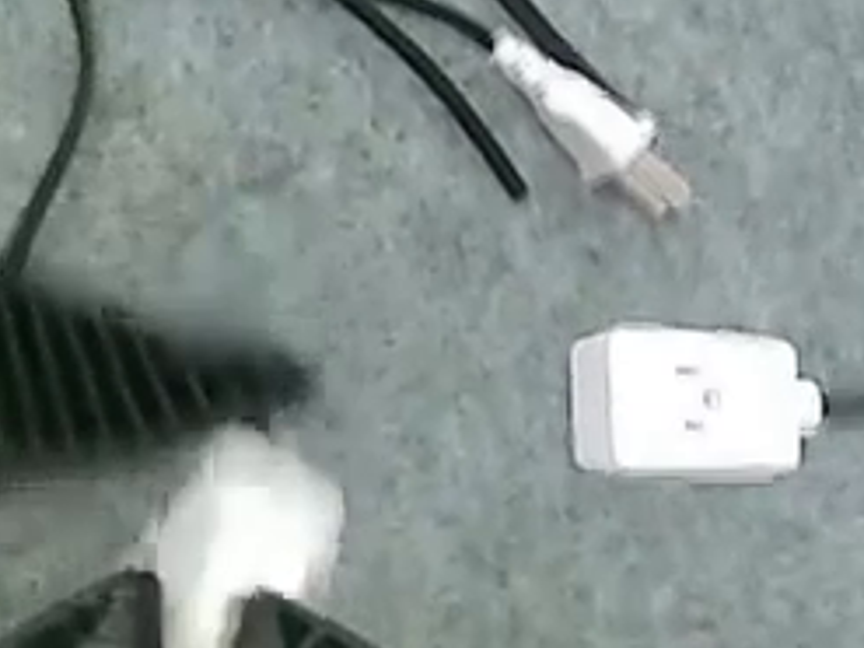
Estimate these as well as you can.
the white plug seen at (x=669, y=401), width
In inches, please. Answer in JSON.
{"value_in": 1.3}
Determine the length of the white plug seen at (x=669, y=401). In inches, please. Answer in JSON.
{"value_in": 2.3}
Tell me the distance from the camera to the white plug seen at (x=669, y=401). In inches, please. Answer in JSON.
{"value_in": 13.4}
